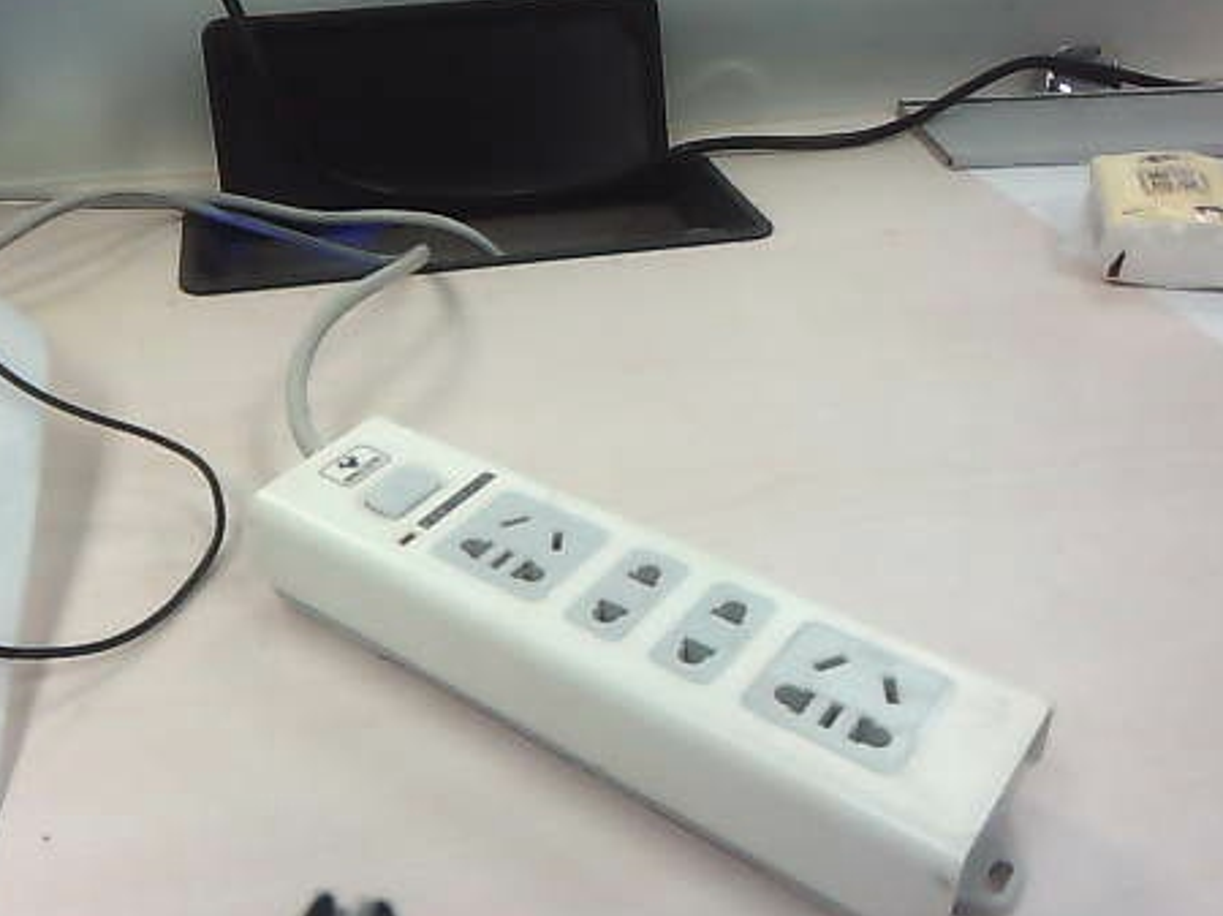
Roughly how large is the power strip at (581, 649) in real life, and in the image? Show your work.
Real span ≈ 19.4 cm
Edges: (255, 506), (1001, 835)
Span in the image = √((1001 - 255)² + (835 - 506)²) = 815 px
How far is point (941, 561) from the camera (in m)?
0.352
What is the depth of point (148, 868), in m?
0.273
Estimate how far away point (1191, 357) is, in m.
0.444
